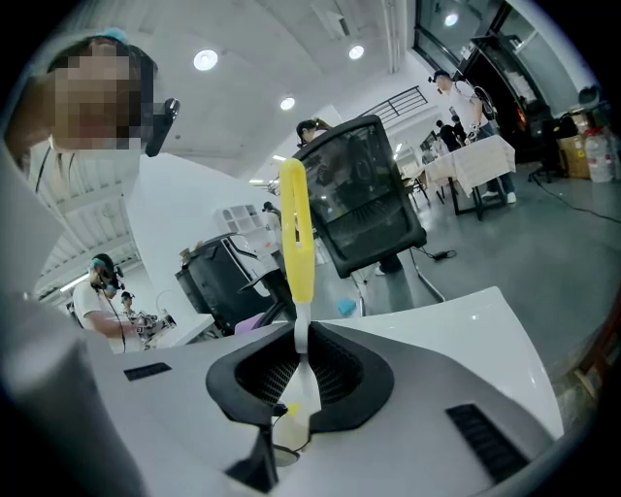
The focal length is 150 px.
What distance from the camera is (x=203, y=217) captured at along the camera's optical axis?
7.360 feet

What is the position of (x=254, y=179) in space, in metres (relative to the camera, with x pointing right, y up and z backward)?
(-2.318, 3.031, -5.732)

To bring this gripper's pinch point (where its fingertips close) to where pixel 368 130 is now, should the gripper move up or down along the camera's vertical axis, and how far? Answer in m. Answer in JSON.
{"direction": "up", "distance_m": 0.508}

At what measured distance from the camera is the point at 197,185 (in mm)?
2333

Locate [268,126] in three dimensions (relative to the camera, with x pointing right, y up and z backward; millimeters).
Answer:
(-1480, 4498, -4339)

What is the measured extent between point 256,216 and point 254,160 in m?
3.786

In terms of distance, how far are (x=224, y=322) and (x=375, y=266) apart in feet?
5.421

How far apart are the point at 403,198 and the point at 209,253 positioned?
151.0cm

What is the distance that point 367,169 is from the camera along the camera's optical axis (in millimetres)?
543

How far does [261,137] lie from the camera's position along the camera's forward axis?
4.670m

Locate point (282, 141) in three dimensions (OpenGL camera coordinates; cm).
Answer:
(-108.3, 452.6, -526.1)

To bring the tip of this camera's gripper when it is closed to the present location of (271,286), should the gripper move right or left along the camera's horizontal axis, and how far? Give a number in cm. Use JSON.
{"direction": "left", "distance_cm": 6.0}

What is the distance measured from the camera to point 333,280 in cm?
184.3

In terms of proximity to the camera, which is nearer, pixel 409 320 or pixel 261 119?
pixel 409 320

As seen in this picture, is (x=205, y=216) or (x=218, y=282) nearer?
(x=218, y=282)

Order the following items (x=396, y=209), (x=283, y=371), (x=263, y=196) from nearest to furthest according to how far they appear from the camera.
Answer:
(x=283, y=371) → (x=396, y=209) → (x=263, y=196)

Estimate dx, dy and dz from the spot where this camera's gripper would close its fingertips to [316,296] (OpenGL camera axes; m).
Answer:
(0.101, -0.499, -1.580)

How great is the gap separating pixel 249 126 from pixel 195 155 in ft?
7.312

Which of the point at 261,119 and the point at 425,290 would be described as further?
the point at 261,119

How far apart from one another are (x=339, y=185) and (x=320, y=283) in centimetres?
154.1

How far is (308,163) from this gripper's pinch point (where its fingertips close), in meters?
0.597

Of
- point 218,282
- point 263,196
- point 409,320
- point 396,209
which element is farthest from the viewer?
point 263,196

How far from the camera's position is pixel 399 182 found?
56.1 cm

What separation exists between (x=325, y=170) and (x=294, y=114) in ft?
19.484

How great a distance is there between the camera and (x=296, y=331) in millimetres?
94

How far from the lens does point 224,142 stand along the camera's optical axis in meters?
4.116

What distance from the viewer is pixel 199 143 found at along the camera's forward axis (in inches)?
142.87
